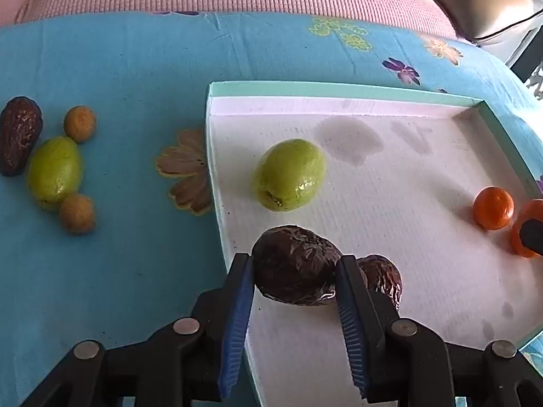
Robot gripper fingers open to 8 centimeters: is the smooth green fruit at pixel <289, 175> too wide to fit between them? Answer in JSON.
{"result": false}

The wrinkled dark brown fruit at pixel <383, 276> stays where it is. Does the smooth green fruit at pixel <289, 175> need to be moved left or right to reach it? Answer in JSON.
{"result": "right"}

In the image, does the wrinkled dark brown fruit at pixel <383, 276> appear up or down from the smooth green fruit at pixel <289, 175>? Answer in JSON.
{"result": "down"}

